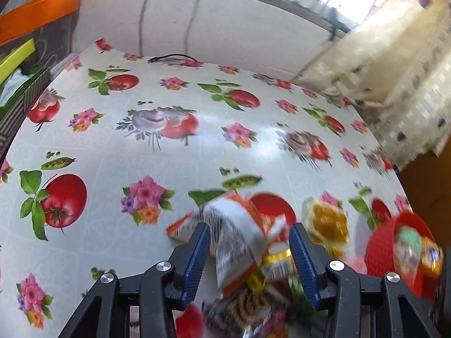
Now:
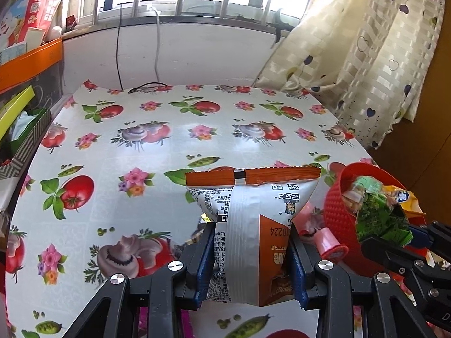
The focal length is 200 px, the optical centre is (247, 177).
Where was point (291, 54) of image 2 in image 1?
[343, 57]
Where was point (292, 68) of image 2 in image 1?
[339, 73]
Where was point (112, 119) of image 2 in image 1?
[122, 94]
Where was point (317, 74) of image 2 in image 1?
[360, 85]
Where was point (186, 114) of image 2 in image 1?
[220, 103]
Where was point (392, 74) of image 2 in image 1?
[432, 105]
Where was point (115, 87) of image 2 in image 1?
[133, 51]
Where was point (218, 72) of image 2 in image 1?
[258, 58]
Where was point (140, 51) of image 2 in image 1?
[172, 15]
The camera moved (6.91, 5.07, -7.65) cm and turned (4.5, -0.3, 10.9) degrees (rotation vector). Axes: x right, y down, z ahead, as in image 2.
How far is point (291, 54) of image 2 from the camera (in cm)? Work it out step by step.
In image 1: (343, 57)
Lens distortion: too large to triangulate
Depth by eye ≈ 55.9 cm
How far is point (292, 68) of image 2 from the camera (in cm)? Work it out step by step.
In image 1: (339, 73)
Lens distortion: too large to triangulate
Depth by eye ≈ 60.0 cm
